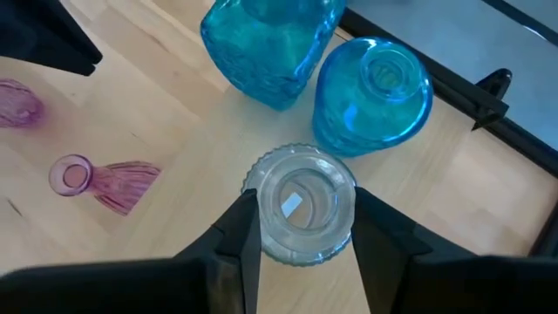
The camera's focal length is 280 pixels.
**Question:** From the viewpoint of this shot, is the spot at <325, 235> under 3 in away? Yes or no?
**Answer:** no

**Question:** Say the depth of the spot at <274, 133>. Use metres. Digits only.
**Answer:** 0.241

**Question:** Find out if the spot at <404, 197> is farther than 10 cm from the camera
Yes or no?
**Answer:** yes

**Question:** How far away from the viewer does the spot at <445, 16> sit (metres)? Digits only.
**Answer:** 1.384

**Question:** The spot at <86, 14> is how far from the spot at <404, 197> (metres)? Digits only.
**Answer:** 0.502

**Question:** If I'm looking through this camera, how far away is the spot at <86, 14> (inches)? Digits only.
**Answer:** 16.7

